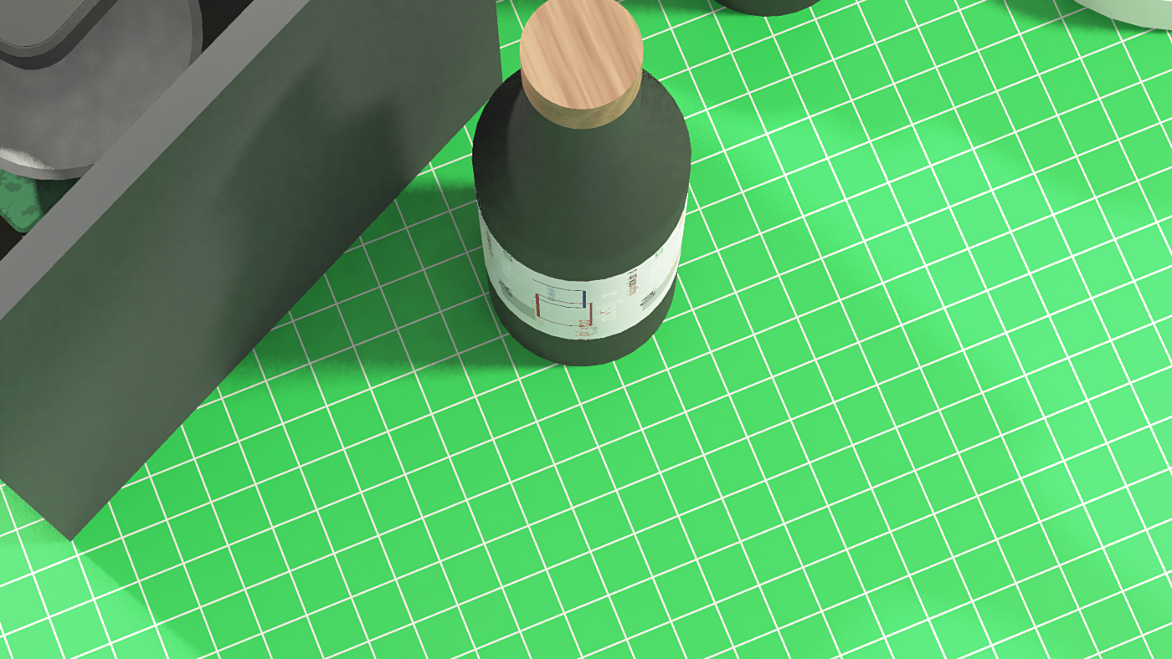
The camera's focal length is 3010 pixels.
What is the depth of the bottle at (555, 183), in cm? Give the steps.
True size ≈ 5.8 cm
Edge pixels: (475, 183), (688, 183)
Apparent size = 688 - 475 = 213 px
Depth = focal length × true size / apparent size = 3010 × 5.8 / 213 = 82.0 cm
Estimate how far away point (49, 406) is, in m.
0.81
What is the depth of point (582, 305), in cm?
86.6
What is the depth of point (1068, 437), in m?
0.94
